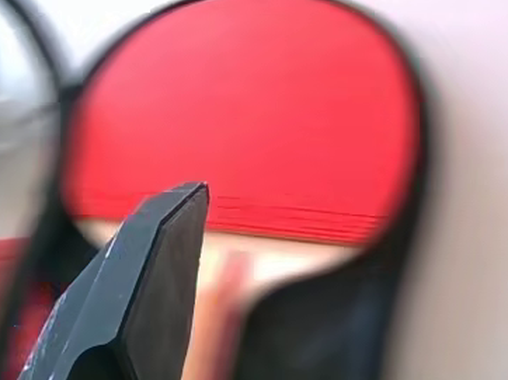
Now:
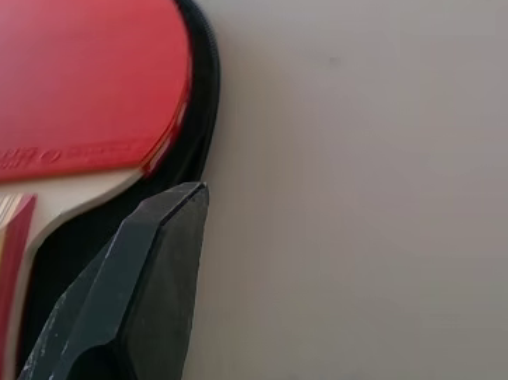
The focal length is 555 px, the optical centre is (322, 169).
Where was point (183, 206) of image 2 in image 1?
on the gripper
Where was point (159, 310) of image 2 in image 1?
on the gripper
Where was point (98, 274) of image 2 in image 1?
on the gripper
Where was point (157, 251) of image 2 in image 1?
on the gripper
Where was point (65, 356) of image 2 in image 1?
on the gripper
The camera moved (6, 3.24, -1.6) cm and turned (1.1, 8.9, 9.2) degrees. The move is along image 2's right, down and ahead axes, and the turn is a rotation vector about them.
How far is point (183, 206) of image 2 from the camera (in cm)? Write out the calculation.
Same point in image 1: it moves with the camera, so can't triangulate
Depth by eye ≈ 10.7 cm
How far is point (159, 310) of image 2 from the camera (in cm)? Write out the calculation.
Same point in image 1: it moves with the camera, so can't triangulate
Depth by eye ≈ 8.9 cm
